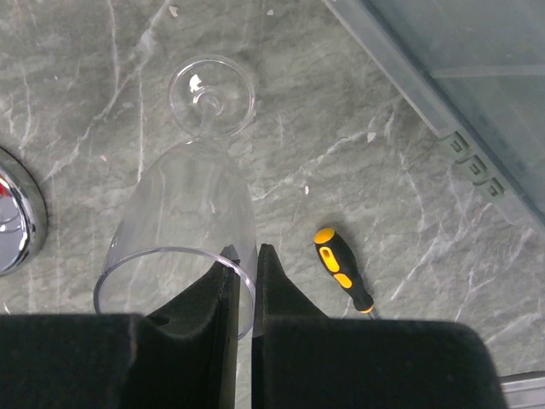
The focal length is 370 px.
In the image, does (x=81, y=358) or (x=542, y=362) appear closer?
(x=81, y=358)

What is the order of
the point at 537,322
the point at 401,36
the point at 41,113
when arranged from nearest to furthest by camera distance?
the point at 401,36 → the point at 41,113 → the point at 537,322

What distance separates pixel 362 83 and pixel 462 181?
138mm

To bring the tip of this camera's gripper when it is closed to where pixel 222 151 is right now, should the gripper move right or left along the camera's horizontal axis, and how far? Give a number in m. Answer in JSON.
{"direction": "left", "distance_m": 0.036}

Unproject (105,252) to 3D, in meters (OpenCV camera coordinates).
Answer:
(-0.168, 0.048, 0.367)

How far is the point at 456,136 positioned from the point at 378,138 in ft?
0.379

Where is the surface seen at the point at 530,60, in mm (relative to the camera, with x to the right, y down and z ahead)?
(95, -53, 137)

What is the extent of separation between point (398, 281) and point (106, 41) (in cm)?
35.5

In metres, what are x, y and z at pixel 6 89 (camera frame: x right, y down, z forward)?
(-0.227, -0.099, 0.307)

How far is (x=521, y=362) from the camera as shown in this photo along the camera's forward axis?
43.6 centimetres

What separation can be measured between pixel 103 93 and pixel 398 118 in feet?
0.842

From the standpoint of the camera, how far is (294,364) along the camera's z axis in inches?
1.20

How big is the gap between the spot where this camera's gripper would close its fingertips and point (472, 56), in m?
0.128

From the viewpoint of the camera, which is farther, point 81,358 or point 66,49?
point 66,49

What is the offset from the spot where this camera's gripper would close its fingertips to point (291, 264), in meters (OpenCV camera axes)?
(0.028, 0.043, 0.229)

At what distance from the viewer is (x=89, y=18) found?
290mm

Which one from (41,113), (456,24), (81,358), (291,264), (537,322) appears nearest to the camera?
(81,358)

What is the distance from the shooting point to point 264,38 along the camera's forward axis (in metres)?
0.299

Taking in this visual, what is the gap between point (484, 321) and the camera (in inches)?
16.23

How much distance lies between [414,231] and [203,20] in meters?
0.272

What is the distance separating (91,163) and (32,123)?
0.193ft

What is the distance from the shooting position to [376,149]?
0.336 metres

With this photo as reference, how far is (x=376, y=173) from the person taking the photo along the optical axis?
0.345m

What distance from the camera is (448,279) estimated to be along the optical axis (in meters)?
0.390

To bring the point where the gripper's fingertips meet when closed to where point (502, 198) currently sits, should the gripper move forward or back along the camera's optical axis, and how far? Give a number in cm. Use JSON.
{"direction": "forward", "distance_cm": 8.7}

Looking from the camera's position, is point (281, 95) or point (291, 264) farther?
point (291, 264)

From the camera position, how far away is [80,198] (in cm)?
34.5
